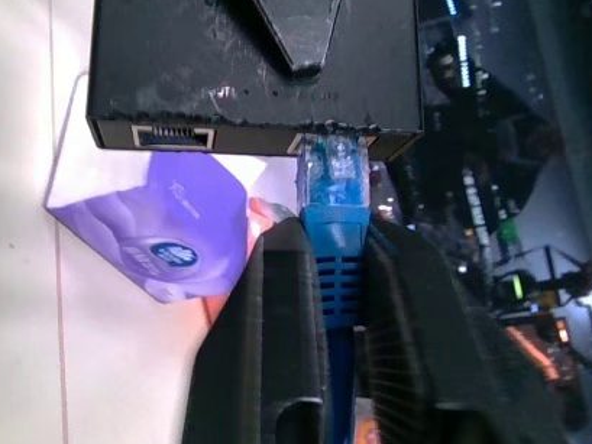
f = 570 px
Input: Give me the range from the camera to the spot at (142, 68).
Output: 9.3 cm.
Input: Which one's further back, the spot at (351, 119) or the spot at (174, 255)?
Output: The spot at (174, 255).
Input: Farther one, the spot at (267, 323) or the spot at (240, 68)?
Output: The spot at (240, 68).
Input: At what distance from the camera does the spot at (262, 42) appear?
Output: 9.8 cm.
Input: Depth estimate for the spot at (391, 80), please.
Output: 10.2 cm.
